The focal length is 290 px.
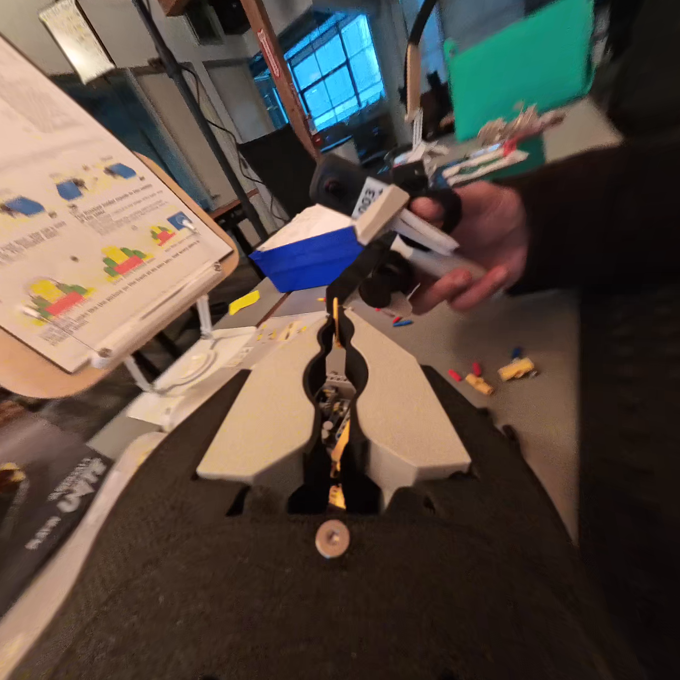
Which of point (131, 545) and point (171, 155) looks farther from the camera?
point (171, 155)

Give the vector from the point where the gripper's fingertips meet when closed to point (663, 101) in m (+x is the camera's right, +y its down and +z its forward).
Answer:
(0.853, -0.615, 0.600)

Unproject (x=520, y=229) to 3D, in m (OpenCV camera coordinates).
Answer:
(0.145, -0.089, 0.229)

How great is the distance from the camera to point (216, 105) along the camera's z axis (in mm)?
4284

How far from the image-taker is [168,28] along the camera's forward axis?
12.143 feet

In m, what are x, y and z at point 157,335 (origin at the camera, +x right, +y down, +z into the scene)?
(-1.200, -0.027, 1.871)

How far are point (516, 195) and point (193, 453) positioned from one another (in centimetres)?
27.0

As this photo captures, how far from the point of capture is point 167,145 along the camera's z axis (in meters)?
3.756

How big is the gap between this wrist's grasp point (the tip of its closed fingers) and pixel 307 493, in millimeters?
133

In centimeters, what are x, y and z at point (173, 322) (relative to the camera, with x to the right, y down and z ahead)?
(-177.3, -18.7, 304.1)

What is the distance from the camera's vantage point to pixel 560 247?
0.225 metres

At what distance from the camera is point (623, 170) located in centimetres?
20.5

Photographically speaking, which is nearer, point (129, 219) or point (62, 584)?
point (62, 584)

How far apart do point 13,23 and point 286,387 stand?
187.45 inches

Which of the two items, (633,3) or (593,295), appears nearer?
(593,295)

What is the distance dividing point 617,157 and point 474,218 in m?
0.104

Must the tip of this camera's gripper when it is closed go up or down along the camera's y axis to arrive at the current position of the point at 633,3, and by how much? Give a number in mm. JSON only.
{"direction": "up", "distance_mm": 4262}

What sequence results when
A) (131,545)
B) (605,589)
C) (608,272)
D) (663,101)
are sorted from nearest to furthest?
(131,545), (605,589), (608,272), (663,101)

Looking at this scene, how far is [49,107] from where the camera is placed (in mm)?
392

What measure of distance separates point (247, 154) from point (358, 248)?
1073 millimetres

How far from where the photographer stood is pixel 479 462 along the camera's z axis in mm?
67

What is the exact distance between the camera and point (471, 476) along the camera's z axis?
0.064 m

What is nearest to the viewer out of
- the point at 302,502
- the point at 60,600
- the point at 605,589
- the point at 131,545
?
the point at 131,545

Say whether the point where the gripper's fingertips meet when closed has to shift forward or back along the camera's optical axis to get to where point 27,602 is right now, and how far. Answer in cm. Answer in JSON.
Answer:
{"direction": "forward", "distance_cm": 12.0}

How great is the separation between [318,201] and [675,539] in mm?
320

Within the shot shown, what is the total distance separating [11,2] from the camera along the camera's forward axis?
254.0 centimetres

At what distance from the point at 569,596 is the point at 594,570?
14.1cm
